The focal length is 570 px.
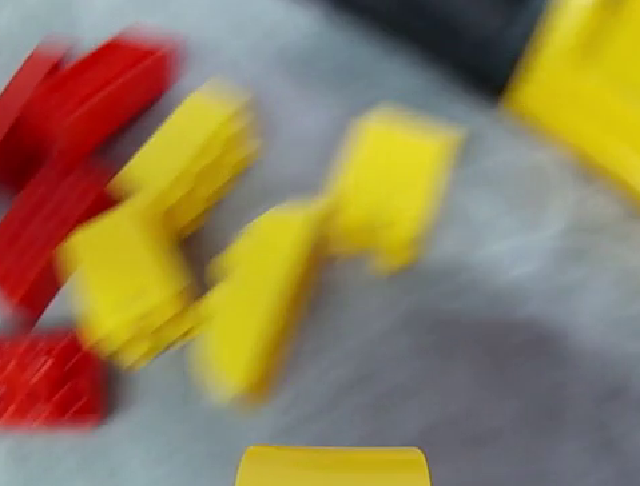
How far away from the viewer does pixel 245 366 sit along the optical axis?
15.6cm

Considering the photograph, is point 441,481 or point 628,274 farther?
point 628,274

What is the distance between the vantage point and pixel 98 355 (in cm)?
17.8

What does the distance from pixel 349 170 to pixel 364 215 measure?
17 mm

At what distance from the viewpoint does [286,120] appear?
0.227 meters

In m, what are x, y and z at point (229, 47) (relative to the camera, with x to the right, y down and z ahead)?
(-0.042, -0.090, 0.247)

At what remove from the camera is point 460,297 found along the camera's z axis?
192 mm

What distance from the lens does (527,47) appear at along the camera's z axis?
17.7 cm

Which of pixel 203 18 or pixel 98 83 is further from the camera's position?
pixel 203 18

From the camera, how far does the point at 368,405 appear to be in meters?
0.180

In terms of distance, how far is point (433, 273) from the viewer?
0.645 ft

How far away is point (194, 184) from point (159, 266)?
0.116 feet

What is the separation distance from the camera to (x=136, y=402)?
184 mm

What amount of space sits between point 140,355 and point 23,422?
0.049m

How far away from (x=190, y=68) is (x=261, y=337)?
142 millimetres

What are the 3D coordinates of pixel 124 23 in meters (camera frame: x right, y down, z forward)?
(-0.101, -0.114, 0.262)

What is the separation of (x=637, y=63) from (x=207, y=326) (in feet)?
0.741

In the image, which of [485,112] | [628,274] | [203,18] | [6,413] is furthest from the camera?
[203,18]

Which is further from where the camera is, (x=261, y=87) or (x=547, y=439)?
(x=261, y=87)

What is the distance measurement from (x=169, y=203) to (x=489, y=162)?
0.122 metres

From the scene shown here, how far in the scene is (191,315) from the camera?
18.4 cm

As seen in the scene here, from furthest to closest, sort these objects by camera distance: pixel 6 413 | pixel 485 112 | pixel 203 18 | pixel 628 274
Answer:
pixel 203 18, pixel 485 112, pixel 628 274, pixel 6 413

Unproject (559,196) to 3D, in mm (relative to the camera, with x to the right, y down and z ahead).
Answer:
(93, -18, 206)
